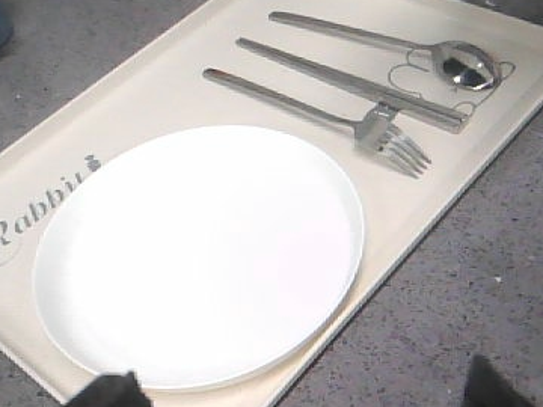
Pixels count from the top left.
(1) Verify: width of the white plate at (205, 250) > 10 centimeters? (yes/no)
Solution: Yes.
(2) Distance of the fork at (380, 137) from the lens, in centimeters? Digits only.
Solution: 44.5
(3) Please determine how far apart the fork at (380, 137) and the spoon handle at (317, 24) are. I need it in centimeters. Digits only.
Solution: 14.4
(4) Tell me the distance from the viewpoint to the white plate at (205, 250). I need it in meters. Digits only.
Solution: 0.420
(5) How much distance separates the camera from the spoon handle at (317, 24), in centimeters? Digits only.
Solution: 54.3
